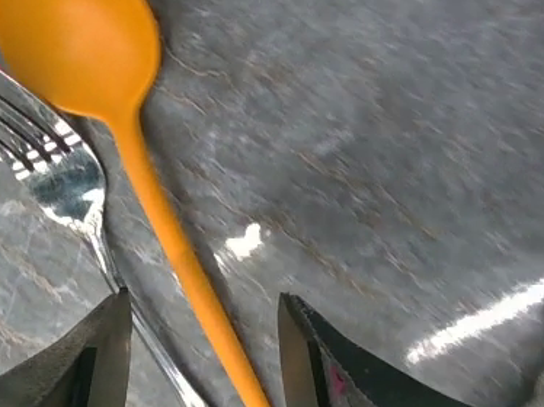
Question: Please estimate how far the metal fork at [54, 162] lies ahead of the gripper tips along its pointing axis. (in centimeters) A rough figure will do.
Answer: 4 centimetres from the fingertips.

Question: right shift needed to reach the orange spoon at [76, 31]? Write 1 for yes and 0 for no.
Answer: 0

Question: Is the gripper lined up with the metal fork at [54, 162] to within 2 centimetres? Write 1 for yes and 0 for no.
Answer: 0

Question: If the hand keeps moving straight where it points, how far until the fingertips are level with the orange spoon at [76, 31]? (in centimeters) A rough figure will do.
Answer: About 5 centimetres along the axis.

